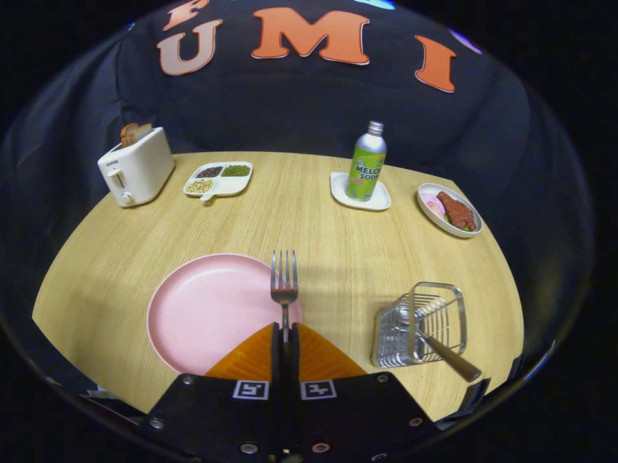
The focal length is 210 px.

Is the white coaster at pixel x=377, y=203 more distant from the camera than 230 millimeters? Yep
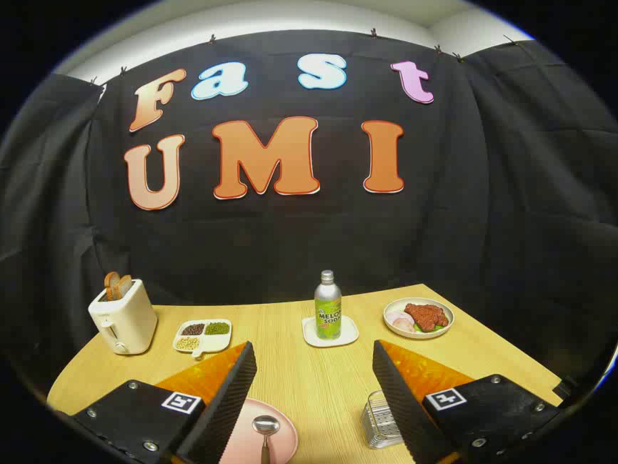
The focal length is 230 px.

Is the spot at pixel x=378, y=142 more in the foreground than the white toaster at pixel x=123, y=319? Nope
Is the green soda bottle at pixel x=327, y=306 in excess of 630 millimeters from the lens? Nope
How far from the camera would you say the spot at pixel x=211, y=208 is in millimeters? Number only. 728
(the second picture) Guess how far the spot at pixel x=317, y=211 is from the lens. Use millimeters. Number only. 743
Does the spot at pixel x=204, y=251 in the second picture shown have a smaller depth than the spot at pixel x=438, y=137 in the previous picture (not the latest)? Nope
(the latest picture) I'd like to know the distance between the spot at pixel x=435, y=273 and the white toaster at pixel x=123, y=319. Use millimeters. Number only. 1001
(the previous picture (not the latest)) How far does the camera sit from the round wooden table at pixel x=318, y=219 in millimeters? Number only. 396
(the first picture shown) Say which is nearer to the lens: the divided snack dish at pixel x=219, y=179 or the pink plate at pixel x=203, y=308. pink plate
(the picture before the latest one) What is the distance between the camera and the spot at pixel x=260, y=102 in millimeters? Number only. 533
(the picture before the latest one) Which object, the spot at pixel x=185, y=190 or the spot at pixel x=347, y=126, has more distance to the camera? spot at pixel x=347, y=126
